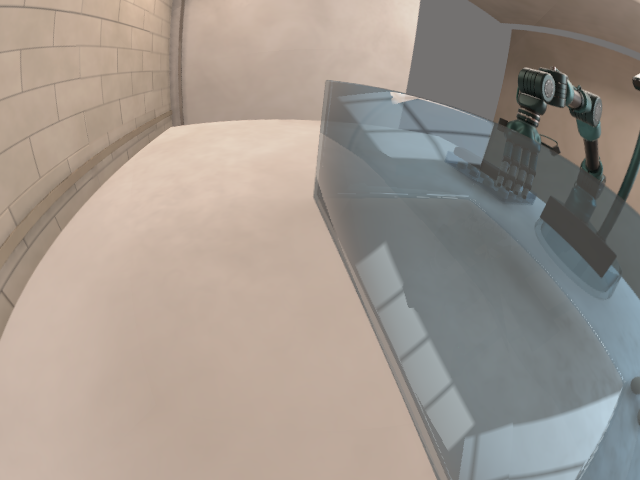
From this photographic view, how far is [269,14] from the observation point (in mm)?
1004

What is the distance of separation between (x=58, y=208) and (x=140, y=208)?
41.0 cm

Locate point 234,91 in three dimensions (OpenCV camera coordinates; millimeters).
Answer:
(-542, -941, 1278)

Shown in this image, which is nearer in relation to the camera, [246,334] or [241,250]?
[246,334]

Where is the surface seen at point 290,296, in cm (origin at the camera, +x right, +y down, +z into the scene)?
(-2.8, 5.3, 22.2)

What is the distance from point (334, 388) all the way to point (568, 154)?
96.77 inches

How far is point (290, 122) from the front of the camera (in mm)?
862

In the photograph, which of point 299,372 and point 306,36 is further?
point 306,36

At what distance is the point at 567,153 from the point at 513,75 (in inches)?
38.45

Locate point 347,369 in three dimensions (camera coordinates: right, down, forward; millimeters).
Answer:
(21, 100, 169)

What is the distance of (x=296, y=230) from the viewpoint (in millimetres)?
305

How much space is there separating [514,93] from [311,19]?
2.045 meters

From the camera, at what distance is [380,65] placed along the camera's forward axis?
1.361m

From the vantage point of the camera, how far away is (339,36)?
1186 mm

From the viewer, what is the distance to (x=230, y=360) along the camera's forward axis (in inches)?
6.43

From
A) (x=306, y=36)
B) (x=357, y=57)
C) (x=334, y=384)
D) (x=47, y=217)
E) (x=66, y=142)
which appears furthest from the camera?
(x=357, y=57)

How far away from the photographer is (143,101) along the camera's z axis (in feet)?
2.695

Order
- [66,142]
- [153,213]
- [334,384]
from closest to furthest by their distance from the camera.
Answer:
[334,384], [153,213], [66,142]

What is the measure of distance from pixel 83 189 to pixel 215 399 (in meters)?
0.785

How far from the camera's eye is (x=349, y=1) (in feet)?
3.360

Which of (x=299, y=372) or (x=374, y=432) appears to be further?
(x=299, y=372)

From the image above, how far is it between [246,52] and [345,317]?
1.604 meters

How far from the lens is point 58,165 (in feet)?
1.155
